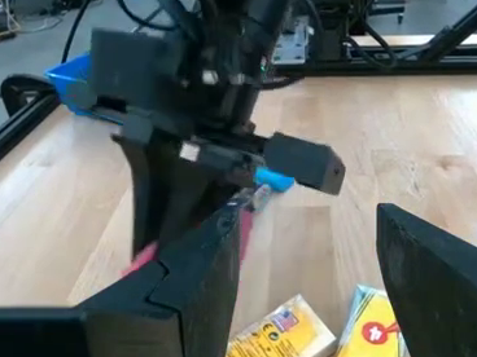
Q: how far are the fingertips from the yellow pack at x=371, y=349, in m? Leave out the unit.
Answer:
0.159
